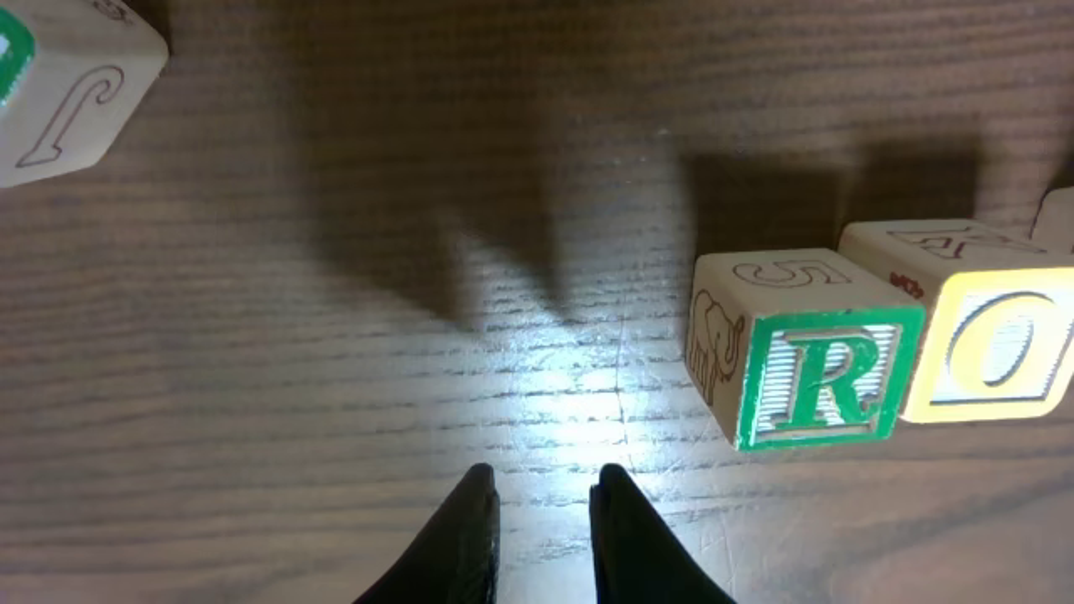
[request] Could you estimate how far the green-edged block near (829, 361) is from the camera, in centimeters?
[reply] 9.2cm from the camera.
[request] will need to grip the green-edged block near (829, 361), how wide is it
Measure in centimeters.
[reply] Maybe 2.9cm.
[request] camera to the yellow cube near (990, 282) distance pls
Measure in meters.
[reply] Its depth is about 0.088m.
